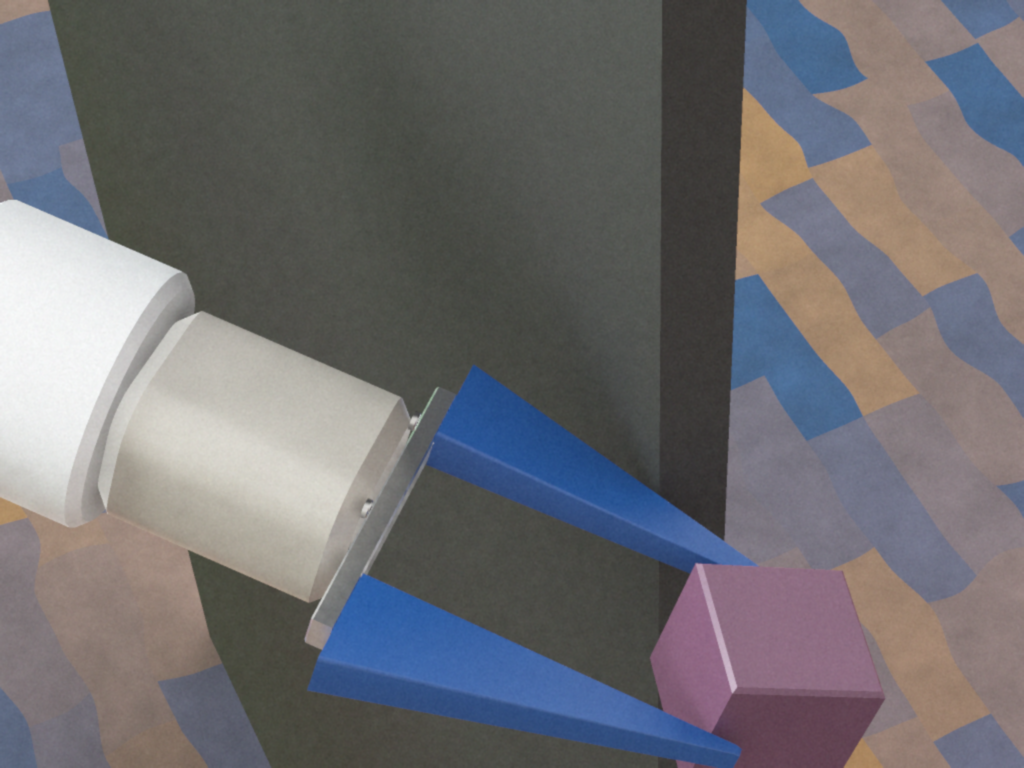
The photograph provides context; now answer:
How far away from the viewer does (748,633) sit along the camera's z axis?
0.56 metres

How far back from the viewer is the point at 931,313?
6.949ft

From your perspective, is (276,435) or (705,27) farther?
(276,435)

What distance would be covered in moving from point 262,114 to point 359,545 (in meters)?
0.38

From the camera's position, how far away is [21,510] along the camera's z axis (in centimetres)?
202.0

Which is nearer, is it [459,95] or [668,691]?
[668,691]

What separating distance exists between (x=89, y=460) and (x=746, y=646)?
0.531ft

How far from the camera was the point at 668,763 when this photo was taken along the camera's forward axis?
715mm

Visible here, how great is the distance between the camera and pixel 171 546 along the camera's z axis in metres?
1.99

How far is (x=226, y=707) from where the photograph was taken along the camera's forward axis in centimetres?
188.4

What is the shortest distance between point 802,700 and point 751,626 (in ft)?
0.07

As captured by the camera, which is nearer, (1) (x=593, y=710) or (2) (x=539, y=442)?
(1) (x=593, y=710)

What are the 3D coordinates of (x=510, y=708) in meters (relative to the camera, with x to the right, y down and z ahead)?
(0.000, 0.075, 0.547)

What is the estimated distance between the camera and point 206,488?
0.56m

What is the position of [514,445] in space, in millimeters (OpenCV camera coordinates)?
(1, 16, 605)

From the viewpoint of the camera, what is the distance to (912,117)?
7.481 ft

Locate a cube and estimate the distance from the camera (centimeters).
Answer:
(769, 665), 55.5 centimeters

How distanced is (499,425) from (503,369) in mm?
106
